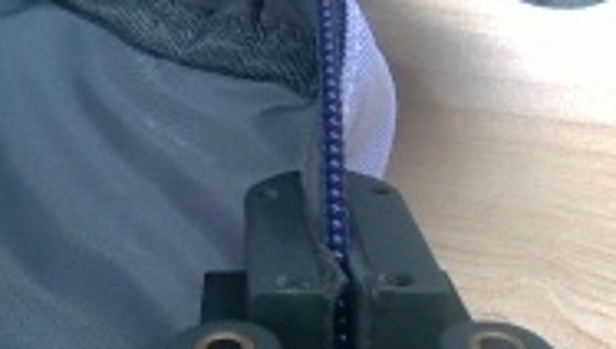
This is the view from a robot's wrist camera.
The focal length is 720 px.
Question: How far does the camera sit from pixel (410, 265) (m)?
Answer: Around 0.08 m

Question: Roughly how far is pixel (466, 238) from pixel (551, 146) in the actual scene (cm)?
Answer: Around 4 cm

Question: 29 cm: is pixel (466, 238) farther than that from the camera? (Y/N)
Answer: N

